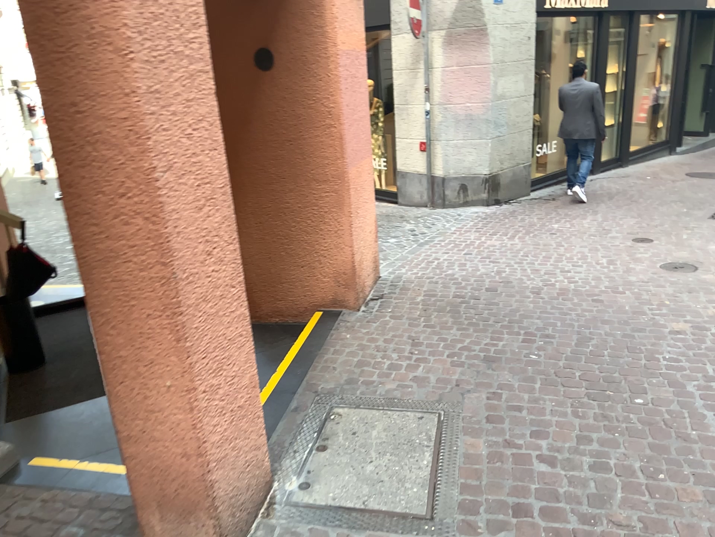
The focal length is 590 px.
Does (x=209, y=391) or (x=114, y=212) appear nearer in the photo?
(x=114, y=212)

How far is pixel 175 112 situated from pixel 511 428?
6.54 feet

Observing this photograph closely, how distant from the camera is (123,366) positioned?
182 centimetres

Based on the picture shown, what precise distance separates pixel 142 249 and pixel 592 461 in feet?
6.40

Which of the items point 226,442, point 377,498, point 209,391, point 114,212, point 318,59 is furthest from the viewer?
point 318,59

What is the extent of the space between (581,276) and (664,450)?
98.4 inches

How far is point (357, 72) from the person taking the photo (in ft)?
13.3

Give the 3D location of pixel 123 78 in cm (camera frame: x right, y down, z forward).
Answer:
(-58, -48, 151)

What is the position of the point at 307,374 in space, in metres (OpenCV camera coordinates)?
(-0.25, 0.59, 3.32)

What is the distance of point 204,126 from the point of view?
5.91 ft

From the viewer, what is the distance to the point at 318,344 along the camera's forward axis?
12.2ft

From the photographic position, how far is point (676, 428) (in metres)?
2.65

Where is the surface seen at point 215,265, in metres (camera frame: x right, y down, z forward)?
(-0.43, -0.01, 1.88)

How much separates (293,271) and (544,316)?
1791 millimetres

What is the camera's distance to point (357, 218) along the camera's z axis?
4230mm

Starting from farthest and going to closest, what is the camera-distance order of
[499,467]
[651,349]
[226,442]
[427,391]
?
[651,349], [427,391], [499,467], [226,442]

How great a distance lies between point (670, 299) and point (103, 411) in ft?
12.8

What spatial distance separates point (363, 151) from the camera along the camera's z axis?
4.32m

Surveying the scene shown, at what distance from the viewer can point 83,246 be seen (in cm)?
172

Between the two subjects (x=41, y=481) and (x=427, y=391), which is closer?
(x=41, y=481)

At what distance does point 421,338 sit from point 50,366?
249cm

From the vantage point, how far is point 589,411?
2820 mm

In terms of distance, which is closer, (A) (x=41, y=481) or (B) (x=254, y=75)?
(A) (x=41, y=481)
